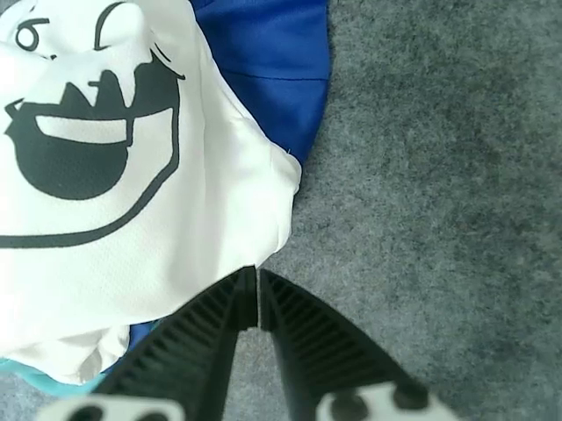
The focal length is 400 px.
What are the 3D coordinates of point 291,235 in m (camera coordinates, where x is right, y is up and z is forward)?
(0.008, -0.015, 0.253)

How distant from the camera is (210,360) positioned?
0.295 ft

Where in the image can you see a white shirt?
[132, 220]

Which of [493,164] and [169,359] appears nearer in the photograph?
[169,359]

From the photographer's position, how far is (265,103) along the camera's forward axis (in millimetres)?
233

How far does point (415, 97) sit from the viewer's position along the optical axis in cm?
23.5

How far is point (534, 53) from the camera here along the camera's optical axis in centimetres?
22.7

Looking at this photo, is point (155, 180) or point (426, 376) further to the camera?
point (426, 376)

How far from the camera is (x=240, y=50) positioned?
232 millimetres

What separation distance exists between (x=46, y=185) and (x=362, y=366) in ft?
0.403

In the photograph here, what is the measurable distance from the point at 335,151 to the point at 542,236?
13.5 centimetres

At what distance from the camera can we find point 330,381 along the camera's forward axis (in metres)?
0.084

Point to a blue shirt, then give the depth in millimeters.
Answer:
(272, 70), 231 millimeters

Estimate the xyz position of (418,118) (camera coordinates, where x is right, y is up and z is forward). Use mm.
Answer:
(83, 55, 237)

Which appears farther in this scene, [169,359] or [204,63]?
[204,63]

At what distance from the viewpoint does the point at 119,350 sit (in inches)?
8.61

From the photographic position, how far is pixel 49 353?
188mm

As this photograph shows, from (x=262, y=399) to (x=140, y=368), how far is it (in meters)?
0.208

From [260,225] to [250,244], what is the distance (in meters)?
0.010
